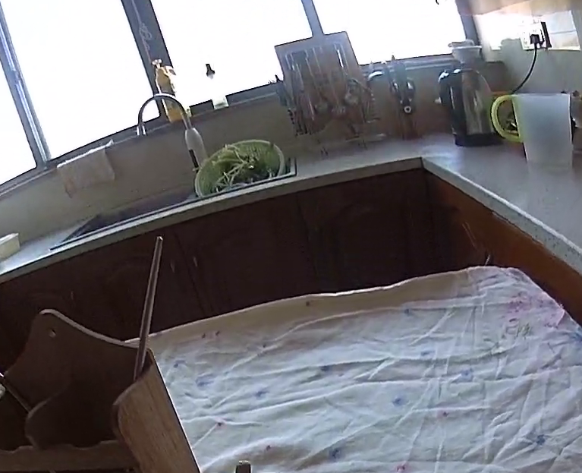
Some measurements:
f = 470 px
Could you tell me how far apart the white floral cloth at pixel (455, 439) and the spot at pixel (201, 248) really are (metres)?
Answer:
Straight line: 1.06 m.
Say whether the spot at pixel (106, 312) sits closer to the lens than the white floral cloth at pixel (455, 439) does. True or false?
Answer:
false
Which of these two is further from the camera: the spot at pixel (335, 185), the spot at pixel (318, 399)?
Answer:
That would be the spot at pixel (335, 185).
